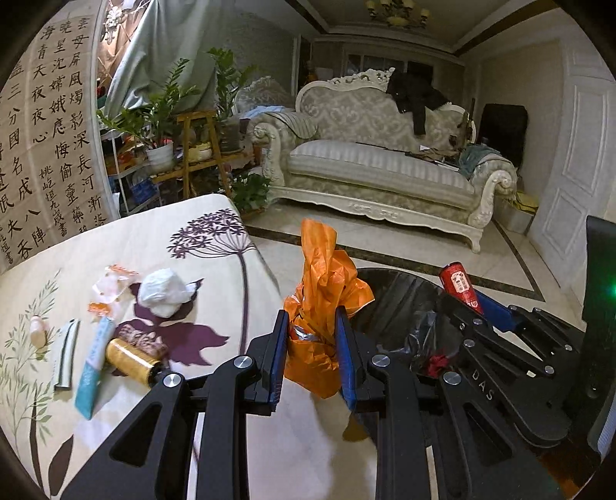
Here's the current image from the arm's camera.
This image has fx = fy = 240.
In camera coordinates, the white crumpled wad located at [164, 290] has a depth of 0.6 ft.
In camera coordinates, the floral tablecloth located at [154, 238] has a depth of 0.9 ft.
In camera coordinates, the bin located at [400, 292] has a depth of 1.2 ft.
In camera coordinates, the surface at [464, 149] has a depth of 4.6 ft.
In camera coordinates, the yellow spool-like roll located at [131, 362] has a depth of 0.4 ft.
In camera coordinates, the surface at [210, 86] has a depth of 4.0 ft.
